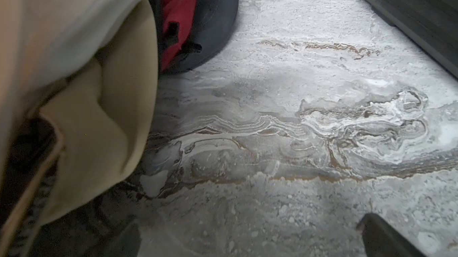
Which horizontal direction does the cream cap at pixel (47,7) take toward the dark cap at pixel (211,1) in this image, right or left?
right
Would a 10 cm forward shift leave the gripper's fingertips short of the dark cap at pixel (211,1)?
yes
would the cream cap at pixel (47,7) travel farther from the camera or closer to it on its way to the dark cap at pixel (211,1)?
farther
